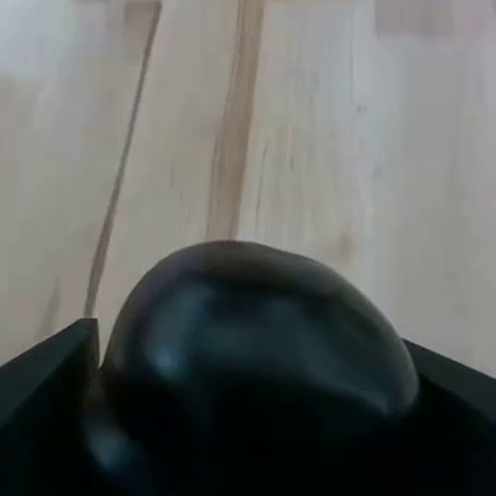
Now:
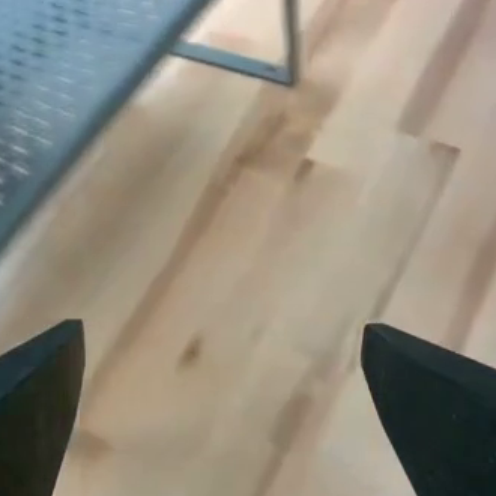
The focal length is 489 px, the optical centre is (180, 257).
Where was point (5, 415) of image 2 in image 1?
on the gripper
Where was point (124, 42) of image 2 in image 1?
out of view
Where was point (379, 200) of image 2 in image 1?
[67, 104]
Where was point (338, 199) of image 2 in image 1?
[9, 121]
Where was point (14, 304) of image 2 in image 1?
out of view
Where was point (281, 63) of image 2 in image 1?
out of view
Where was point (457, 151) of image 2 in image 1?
[159, 3]
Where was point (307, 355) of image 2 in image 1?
hidden
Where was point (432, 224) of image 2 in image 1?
[146, 115]
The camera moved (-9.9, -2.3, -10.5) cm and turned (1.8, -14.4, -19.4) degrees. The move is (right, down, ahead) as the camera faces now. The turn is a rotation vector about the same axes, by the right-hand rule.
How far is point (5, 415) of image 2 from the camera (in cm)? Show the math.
Same point in image 1: it moves with the camera, so can't triangulate
Depth by eye ≈ 6.9 cm
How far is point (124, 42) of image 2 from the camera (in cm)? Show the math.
Same point in image 1: out of view, so can't triangulate
Depth by eye ≈ 21.5 cm
